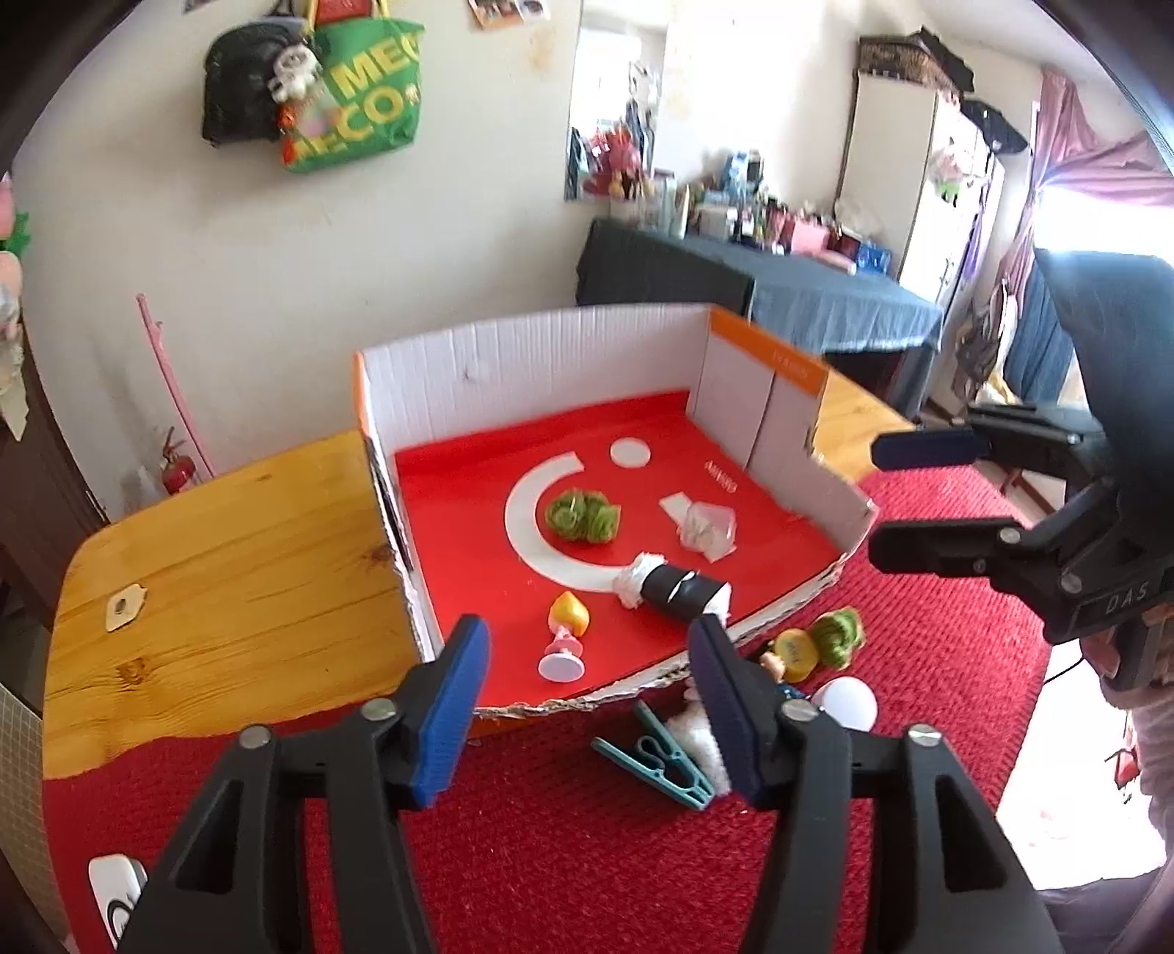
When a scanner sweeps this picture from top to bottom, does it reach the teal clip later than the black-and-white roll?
yes
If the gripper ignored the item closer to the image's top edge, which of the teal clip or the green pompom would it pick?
the teal clip
